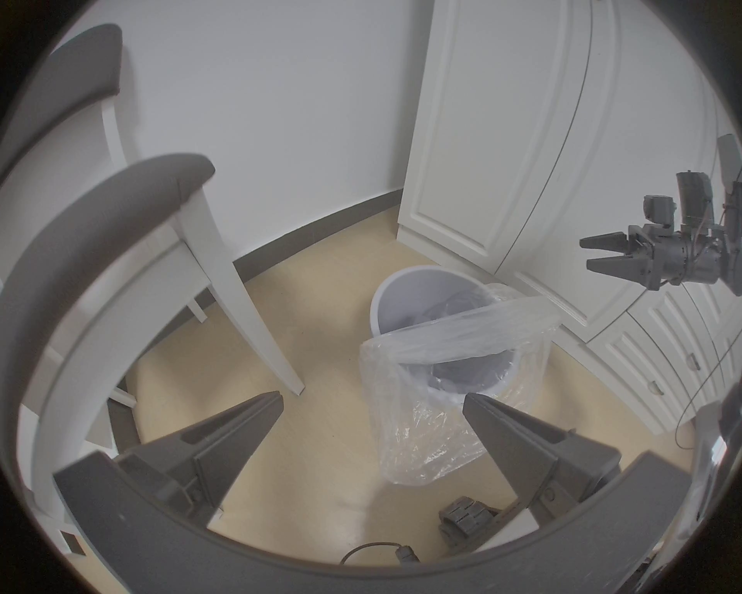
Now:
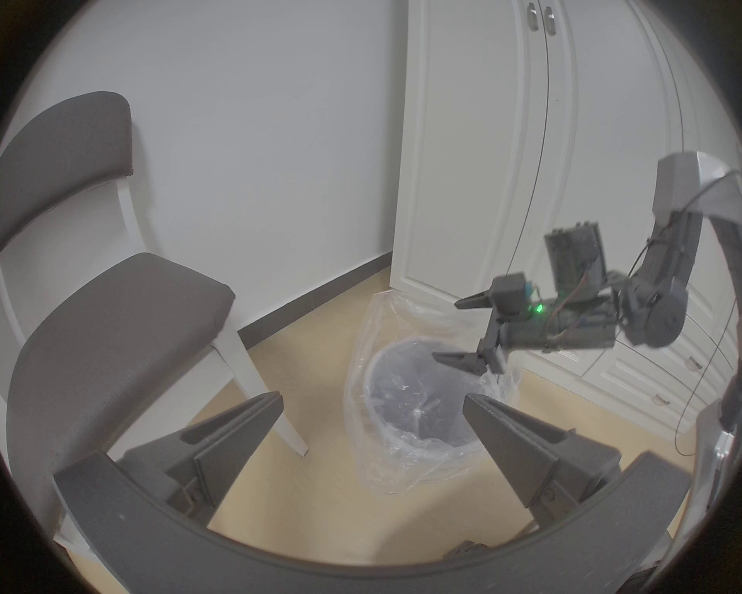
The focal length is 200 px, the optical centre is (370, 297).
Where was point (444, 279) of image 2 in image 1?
[459, 219]
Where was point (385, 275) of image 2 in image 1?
[394, 212]
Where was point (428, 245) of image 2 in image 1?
[445, 180]
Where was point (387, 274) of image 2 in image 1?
[395, 211]
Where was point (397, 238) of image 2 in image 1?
[411, 170]
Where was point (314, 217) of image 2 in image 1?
[320, 139]
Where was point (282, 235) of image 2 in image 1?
[283, 156]
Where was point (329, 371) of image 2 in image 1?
[329, 307]
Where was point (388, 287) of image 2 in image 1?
[396, 223]
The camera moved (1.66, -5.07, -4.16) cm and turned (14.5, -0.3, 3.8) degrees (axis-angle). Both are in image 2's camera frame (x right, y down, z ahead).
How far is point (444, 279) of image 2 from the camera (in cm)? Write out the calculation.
In image 1: (459, 219)
Lens distortion: too large to triangulate
Depth by eye ≈ 65.2 cm
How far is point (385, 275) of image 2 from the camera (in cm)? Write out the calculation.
In image 1: (394, 212)
Lens distortion: small
Corrected for the turn = (394, 212) rotated by (-14.5, 0.3, -3.8) degrees = (390, 266)
Disparity in y = 266 - 275 = -9 px, too small to triangulate
Depth by eye ≈ 108.6 cm
